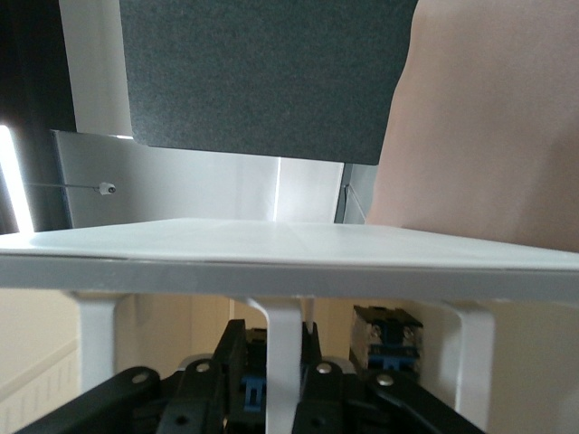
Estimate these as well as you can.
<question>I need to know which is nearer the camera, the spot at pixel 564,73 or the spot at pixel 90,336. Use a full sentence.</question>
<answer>When the spot at pixel 564,73 and the spot at pixel 90,336 are compared by distance to the camera, the closer is the spot at pixel 90,336.</answer>
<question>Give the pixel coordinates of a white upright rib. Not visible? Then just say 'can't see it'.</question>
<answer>282,352</answer>
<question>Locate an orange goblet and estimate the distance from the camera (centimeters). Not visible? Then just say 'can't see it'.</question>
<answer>can't see it</answer>
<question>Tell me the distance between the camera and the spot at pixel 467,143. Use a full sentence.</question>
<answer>In camera coordinates, the spot at pixel 467,143 has a depth of 31.4 cm.</answer>
